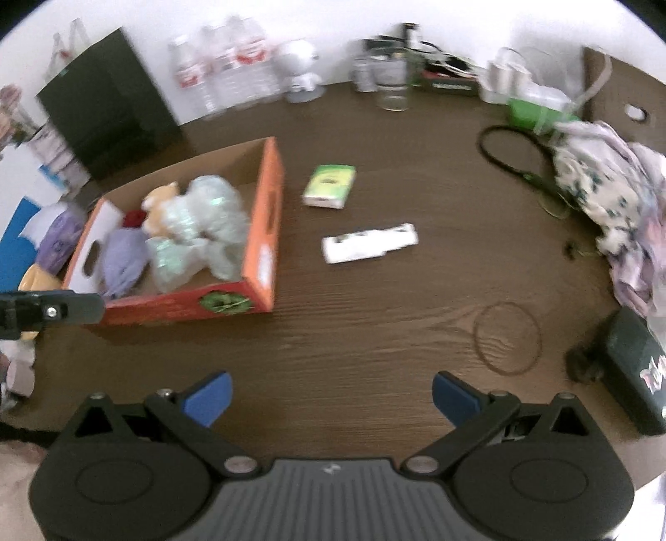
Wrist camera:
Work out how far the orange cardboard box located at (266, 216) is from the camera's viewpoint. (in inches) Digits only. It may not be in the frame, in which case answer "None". 13.0
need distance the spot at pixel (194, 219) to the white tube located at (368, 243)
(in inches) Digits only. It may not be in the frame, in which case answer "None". 8.1
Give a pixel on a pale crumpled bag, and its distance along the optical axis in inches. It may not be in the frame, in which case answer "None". (203, 224), 13.3 in
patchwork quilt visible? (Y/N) N
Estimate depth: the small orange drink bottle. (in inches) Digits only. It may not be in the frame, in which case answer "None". None
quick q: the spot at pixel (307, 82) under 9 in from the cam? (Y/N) N
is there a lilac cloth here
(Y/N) Y
